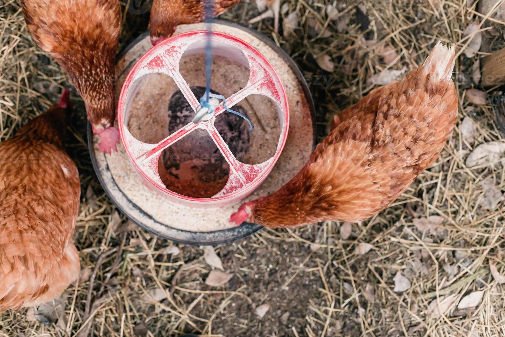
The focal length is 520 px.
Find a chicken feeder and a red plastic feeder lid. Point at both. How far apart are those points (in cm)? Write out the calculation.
Chicken feeder: pixel (211, 147), depth ≈ 80.6 cm
Red plastic feeder lid: pixel (170, 67), depth ≈ 71.7 cm
Difference across the image ≈ 11.7 cm
Depth difference = 80.6 − 71.7 = 8.9 cm
Distance = √(difference across the image² + depth difference²) = √(11.7² + 8.9²) = 14.7 cm
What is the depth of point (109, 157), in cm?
79.4
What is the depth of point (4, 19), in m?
0.876
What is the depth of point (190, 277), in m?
0.898
